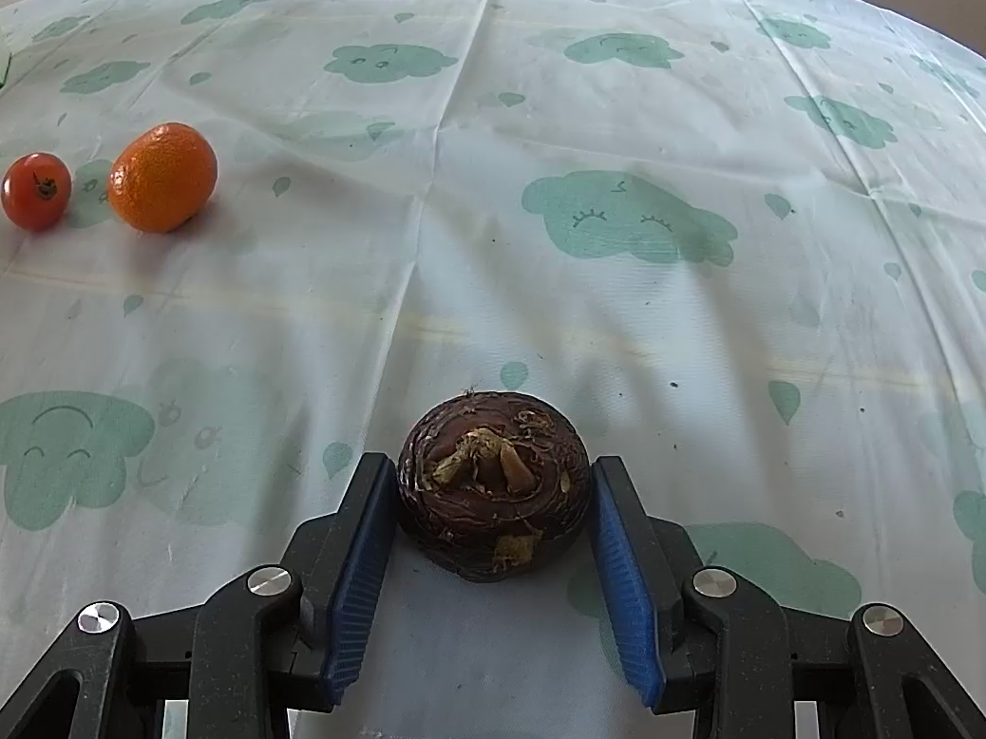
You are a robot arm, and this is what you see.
### What distance separates the small orange from the camera?
A: 16 cm
B: 136 cm
C: 33 cm
D: 67 cm
A

### What would you say the width of the dark brown fruit is?
A: 4 cm
B: 12 cm
C: 7 cm
A

### Checking: how far is the dark brown fruit located at column 493, row 475 from the red tomato located at column 34, row 192?
A: 12 cm
B: 7 cm
C: 20 cm
D: 4 cm
C

